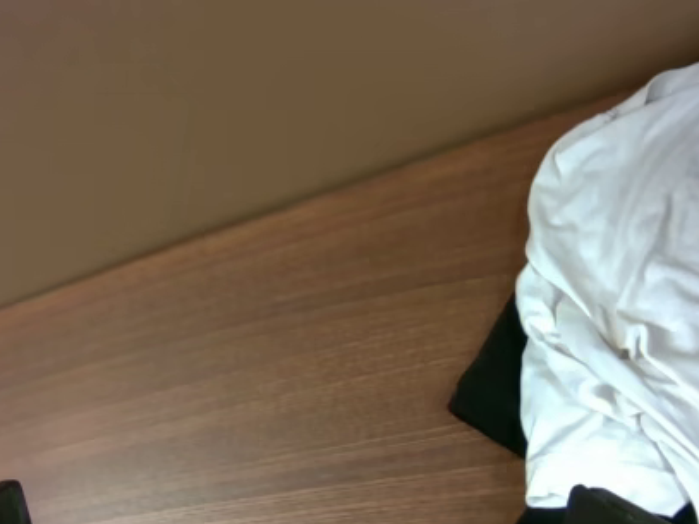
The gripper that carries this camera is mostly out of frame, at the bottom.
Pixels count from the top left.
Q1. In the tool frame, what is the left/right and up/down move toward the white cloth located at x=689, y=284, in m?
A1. Move 0.209 m to the right and 0.043 m down.

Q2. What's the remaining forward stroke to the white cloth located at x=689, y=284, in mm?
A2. I'd say 212 mm.

